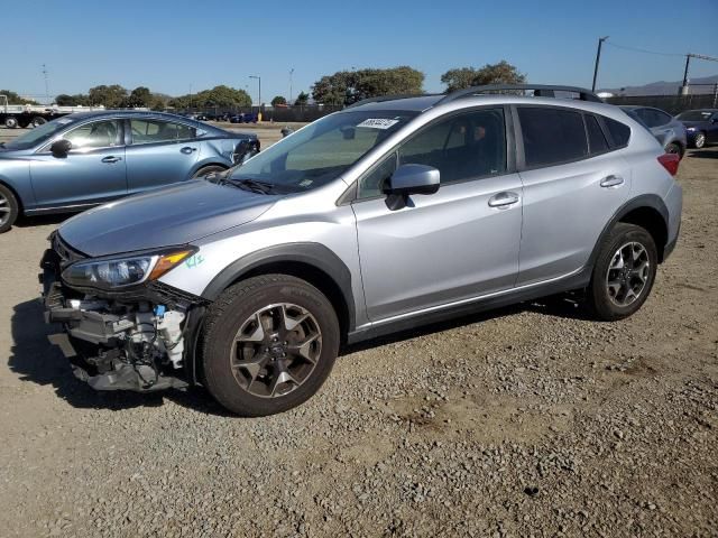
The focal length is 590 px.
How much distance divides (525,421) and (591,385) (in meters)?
0.70

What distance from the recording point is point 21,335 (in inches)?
177

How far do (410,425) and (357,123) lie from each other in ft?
6.90

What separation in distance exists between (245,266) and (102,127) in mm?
6361

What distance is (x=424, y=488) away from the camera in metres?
2.72

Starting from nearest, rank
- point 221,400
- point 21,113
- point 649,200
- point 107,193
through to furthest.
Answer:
point 221,400 < point 649,200 < point 107,193 < point 21,113

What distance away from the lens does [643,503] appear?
259 centimetres

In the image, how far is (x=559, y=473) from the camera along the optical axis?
2.82 m

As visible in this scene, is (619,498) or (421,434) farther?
(421,434)

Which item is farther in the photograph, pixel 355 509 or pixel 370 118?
pixel 370 118

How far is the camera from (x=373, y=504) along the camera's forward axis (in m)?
2.62

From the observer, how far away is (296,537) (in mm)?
2418

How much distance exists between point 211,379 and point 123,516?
762 millimetres

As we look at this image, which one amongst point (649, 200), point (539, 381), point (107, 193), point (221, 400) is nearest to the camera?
point (221, 400)

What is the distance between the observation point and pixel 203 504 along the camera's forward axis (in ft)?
8.60

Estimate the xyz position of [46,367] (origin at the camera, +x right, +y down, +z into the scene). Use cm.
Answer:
(-208, 65, 396)

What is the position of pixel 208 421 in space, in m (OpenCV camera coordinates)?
(-0.84, 0.85, 3.29)

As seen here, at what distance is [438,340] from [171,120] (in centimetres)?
624

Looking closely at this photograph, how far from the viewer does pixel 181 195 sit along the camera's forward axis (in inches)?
152

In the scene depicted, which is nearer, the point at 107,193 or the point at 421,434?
the point at 421,434

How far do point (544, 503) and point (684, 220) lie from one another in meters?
7.58

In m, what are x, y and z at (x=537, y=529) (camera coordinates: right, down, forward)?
(0.74, 1.08, 2.45)

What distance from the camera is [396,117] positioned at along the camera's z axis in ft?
12.8
